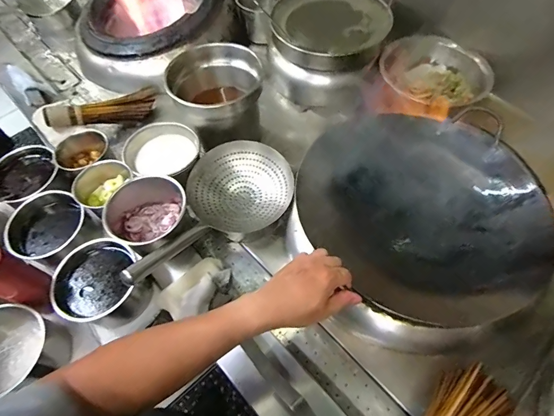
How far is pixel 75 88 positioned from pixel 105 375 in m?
1.071

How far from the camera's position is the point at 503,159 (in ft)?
2.181

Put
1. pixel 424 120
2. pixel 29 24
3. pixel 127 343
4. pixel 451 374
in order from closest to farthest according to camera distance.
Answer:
pixel 127 343 < pixel 451 374 < pixel 424 120 < pixel 29 24

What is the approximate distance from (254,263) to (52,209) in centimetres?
48.1

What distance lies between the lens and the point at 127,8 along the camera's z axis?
1183mm

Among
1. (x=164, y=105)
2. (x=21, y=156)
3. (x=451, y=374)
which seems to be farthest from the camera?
(x=164, y=105)

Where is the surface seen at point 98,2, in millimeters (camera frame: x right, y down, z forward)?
(-617, -713, 1157)

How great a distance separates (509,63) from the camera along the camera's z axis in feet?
3.142

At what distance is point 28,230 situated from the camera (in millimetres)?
742

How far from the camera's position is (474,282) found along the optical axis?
0.546 meters

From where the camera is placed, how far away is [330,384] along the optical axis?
24.57 inches

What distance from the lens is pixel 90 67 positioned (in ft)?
3.490

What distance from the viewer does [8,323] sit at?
2.105ft

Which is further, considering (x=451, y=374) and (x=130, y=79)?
(x=130, y=79)

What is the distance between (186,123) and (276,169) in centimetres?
25.2

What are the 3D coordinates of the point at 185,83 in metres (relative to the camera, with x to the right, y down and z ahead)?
(-0.243, -0.333, 0.891)

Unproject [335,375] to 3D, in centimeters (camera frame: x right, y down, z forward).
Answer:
(11.1, 31.8, 63.2)

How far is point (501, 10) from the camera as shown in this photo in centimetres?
95.0

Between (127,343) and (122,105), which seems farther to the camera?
(122,105)

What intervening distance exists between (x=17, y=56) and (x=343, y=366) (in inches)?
51.21

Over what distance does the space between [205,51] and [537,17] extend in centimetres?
89.4

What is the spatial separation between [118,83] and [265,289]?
3.203 ft

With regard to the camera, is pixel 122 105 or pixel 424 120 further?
pixel 122 105
